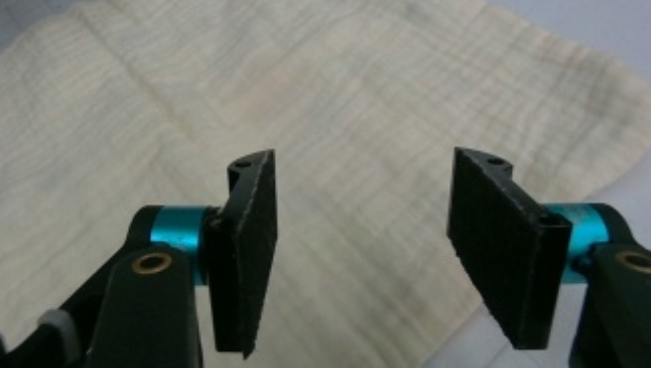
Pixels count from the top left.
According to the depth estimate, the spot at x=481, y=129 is 7.0 inches from the camera.
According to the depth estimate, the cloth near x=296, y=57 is 8.6 inches from the camera.
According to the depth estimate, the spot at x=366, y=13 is 8.9 inches from the camera.
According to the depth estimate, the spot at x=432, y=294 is 5.8 inches from the camera.
